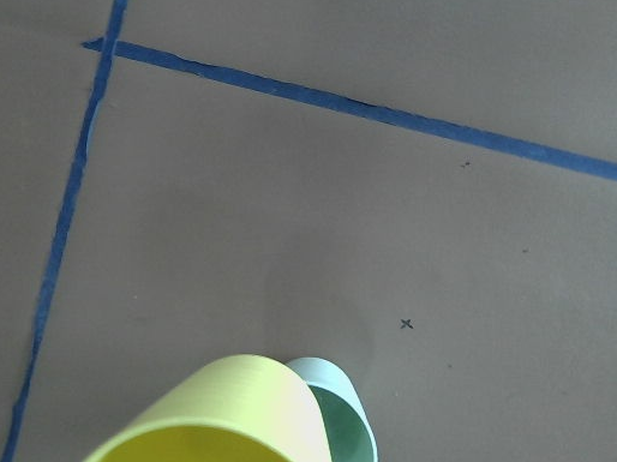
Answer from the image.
the point at (151, 9) camera depth (centimeters) ... 35.7
depth of the point at (474, 257) (centimeters) ... 35.0
estimated depth of the point at (211, 167) (centimeters) ... 35.9
